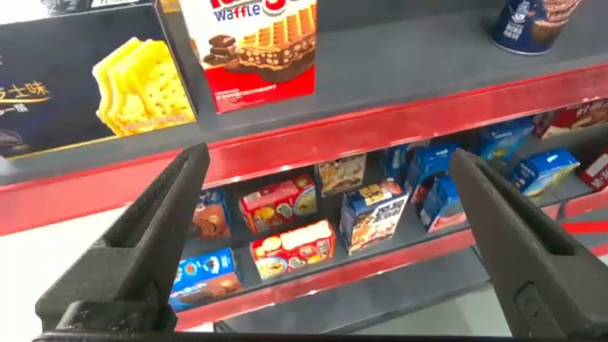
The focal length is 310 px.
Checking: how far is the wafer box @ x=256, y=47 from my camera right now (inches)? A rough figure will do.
I'd say 10 in.
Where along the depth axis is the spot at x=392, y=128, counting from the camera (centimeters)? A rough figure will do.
About 31 cm from the camera.
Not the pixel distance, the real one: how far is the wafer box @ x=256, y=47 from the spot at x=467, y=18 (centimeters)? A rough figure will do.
That's roughly 32 cm.
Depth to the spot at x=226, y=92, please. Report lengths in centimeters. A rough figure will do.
27 cm or so.
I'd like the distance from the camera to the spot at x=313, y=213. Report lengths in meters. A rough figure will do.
It's about 0.65 m away.
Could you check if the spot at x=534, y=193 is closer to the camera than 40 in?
yep
